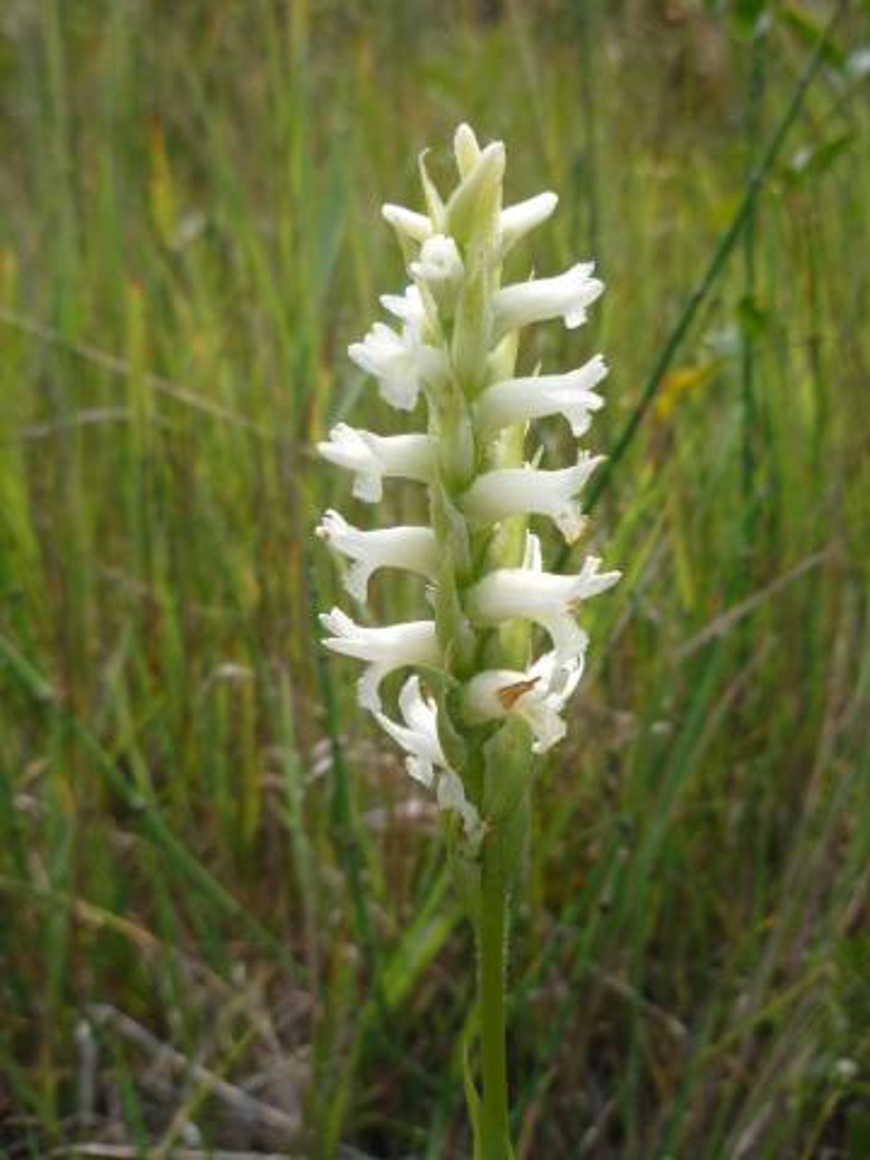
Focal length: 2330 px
The 3D distance between the spiral arrangement of flowers seen at (470, 484) and point (484, 586) comes to 9 millimeters.
The spiral arrangement of flowers seen at (470, 484) has a depth from the camera of 214 millimeters.
The range from the camera to point (395, 312) is 221 millimeters.
Seen from the camera, point (513, 303) lies at a depth of 219 millimeters.
From the viewpoint of this photo, point (482, 213) is 214 millimeters away.
